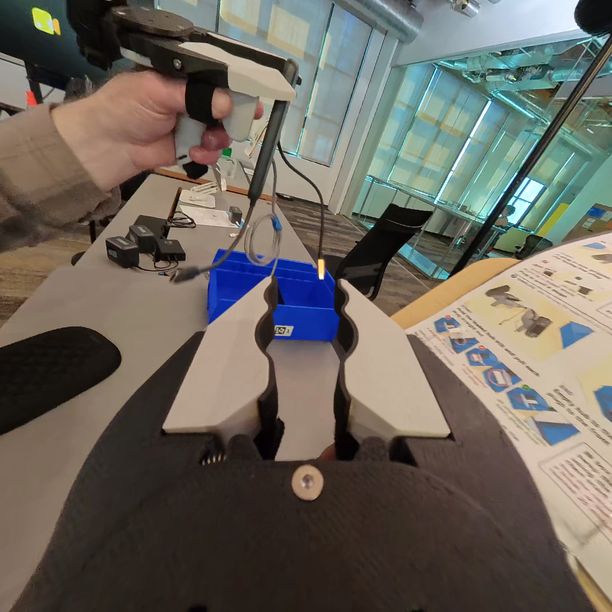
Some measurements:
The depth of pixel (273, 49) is 386.2 centimetres.
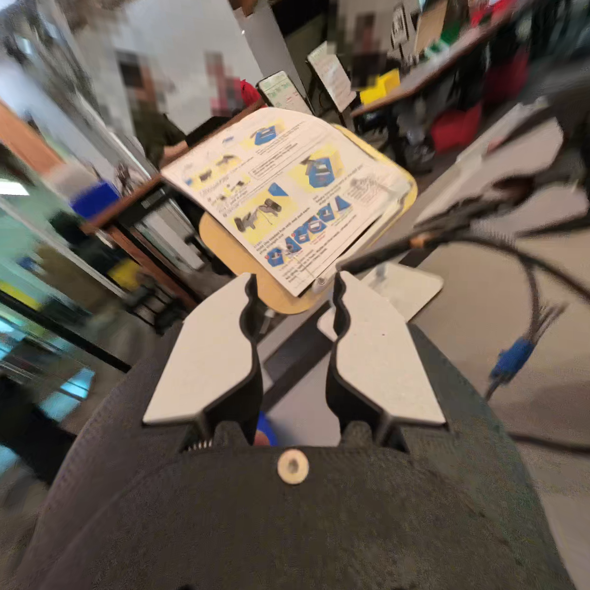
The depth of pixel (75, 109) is 308.1 centimetres.
